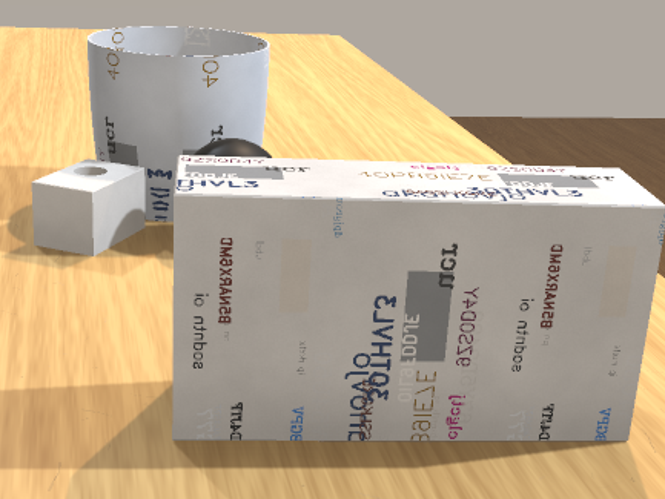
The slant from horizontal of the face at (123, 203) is 90°.
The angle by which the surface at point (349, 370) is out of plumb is 0°.
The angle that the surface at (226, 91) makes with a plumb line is 2°.
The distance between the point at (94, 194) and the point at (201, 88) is 10.3 cm.
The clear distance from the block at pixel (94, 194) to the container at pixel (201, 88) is 1.0 cm.
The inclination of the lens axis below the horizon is 19°.
